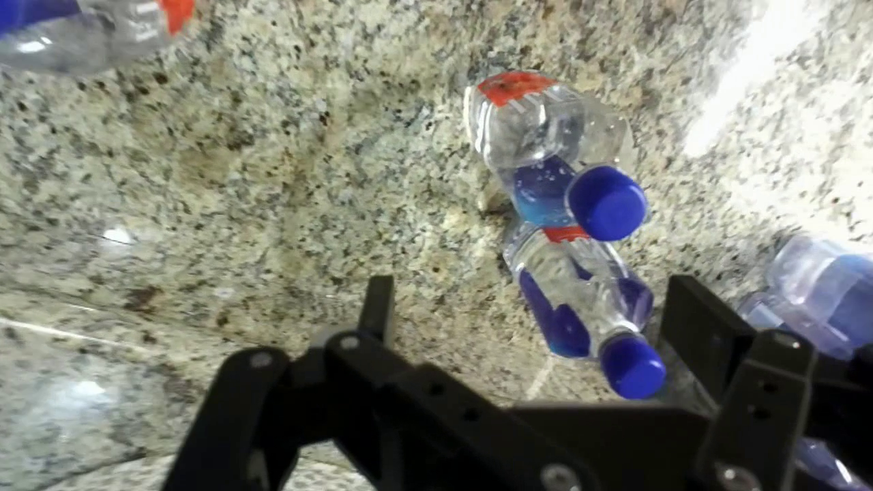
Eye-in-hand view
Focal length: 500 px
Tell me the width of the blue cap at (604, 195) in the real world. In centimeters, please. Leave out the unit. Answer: 3.5
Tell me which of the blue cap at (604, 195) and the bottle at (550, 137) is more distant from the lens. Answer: bottle
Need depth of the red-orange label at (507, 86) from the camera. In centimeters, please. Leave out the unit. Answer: 31.2
